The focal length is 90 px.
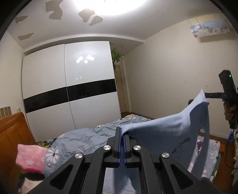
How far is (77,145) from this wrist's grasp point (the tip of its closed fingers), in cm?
81.6

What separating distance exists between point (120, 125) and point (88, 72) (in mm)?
1208

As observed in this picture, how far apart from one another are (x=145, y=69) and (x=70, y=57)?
6.888ft

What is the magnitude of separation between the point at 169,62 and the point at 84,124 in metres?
2.366

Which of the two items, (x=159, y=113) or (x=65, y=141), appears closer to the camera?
(x=65, y=141)

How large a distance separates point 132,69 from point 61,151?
10.450 feet

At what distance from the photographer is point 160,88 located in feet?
7.407

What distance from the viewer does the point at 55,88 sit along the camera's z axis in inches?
53.78

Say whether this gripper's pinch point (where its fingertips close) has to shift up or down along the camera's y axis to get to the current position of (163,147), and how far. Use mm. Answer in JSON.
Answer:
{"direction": "down", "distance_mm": 32}

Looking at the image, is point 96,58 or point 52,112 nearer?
point 52,112

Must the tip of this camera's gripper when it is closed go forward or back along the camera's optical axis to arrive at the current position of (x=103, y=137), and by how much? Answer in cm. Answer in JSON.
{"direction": "forward", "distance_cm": 75.2}

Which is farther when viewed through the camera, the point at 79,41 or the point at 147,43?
the point at 147,43

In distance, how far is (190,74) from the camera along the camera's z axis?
1.416 metres

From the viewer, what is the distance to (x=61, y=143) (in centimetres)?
66.6

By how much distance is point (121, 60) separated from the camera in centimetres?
349.9

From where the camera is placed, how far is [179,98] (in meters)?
1.787

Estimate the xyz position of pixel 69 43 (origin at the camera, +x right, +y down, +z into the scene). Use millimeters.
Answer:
(-1058, -1261, 1371)

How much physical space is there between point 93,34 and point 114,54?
74.8cm

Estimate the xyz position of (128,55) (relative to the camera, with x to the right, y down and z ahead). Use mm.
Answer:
(327, -1830, 3071)

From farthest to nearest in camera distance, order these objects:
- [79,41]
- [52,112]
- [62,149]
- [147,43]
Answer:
1. [147,43]
2. [79,41]
3. [52,112]
4. [62,149]

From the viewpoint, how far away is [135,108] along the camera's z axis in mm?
3461

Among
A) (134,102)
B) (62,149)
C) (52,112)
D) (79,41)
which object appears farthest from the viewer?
(134,102)

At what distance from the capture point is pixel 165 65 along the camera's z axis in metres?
1.931

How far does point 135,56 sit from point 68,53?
2.164 metres

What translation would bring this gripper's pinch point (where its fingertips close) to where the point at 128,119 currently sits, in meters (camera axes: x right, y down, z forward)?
(0.139, 0.218, 1.358)

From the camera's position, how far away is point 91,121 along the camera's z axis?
1.780 meters

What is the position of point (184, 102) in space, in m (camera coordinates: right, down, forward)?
(1.453, -0.050, 1.681)
